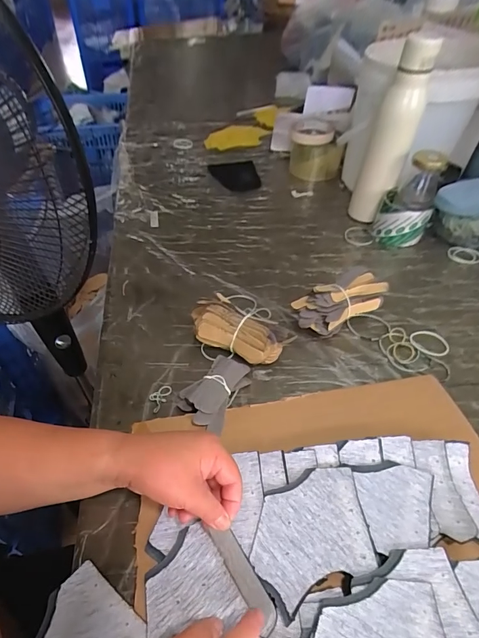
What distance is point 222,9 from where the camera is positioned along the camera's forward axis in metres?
2.09

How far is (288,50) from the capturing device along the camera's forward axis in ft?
4.73

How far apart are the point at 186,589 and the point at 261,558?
6.9 centimetres

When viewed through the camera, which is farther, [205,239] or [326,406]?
[205,239]

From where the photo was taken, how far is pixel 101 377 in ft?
1.49

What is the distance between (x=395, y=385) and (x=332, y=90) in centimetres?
77.2

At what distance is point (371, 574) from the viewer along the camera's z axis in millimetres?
289

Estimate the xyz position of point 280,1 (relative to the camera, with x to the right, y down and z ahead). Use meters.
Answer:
(0.130, -1.174, 1.833)

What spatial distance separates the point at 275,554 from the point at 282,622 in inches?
2.05

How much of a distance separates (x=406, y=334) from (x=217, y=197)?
0.47 metres

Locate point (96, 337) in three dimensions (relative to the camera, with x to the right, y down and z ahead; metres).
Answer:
(-0.315, 0.047, 0.807)

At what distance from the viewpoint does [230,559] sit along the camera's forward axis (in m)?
0.29

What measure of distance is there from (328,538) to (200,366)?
0.25 meters

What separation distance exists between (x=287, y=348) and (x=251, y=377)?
0.252 ft

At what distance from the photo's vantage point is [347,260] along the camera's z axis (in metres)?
0.69

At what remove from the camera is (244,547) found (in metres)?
0.30

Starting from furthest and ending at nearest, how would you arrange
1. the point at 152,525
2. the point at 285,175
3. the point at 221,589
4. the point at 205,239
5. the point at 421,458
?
the point at 285,175 > the point at 205,239 > the point at 421,458 > the point at 152,525 > the point at 221,589

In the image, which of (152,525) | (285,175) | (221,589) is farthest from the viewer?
(285,175)

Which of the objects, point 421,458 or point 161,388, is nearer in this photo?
point 421,458

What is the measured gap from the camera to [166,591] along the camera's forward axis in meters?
0.27

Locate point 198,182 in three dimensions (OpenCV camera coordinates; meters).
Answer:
(-0.095, -0.268, 0.880)

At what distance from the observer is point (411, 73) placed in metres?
0.66

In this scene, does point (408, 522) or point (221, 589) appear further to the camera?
point (408, 522)
